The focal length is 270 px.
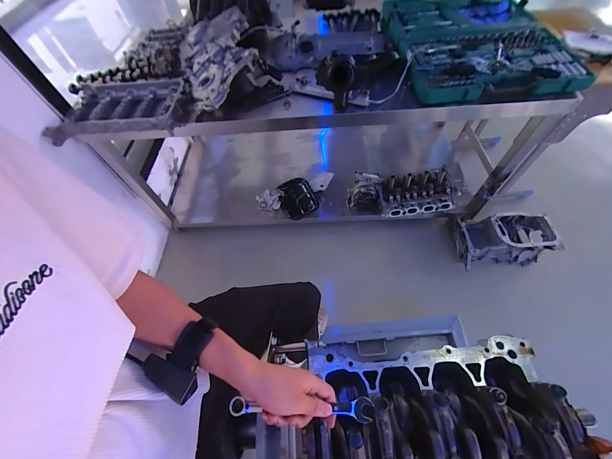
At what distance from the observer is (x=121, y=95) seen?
3.428ft

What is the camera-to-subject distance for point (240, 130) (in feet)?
3.31

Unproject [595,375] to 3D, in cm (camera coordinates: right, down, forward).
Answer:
(146.6, 73.9, 136.1)

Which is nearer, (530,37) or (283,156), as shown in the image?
(530,37)

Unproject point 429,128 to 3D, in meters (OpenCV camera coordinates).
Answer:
(0.790, -0.649, 1.725)

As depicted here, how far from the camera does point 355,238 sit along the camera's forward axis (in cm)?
172.1

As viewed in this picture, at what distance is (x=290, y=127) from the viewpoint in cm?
99.9

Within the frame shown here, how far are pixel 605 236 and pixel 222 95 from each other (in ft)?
6.71

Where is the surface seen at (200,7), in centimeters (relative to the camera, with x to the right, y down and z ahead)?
(-50.4, -105.6, 128.0)

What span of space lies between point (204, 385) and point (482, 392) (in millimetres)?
434

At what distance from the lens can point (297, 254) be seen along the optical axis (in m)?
1.80

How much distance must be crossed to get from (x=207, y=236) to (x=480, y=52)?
159.8 centimetres

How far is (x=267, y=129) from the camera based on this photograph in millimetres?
1010

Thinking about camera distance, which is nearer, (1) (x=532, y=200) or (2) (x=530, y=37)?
(2) (x=530, y=37)

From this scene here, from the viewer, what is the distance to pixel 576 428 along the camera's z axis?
371mm

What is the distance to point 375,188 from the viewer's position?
4.717ft

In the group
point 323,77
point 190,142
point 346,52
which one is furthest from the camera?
point 190,142

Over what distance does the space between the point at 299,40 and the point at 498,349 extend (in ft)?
4.02

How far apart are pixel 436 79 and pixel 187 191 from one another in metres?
1.47

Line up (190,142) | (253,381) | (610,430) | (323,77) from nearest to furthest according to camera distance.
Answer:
(253,381), (323,77), (610,430), (190,142)

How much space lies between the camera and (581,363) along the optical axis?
1395mm

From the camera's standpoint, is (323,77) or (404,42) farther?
(404,42)

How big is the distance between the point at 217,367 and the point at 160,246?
4.954 ft
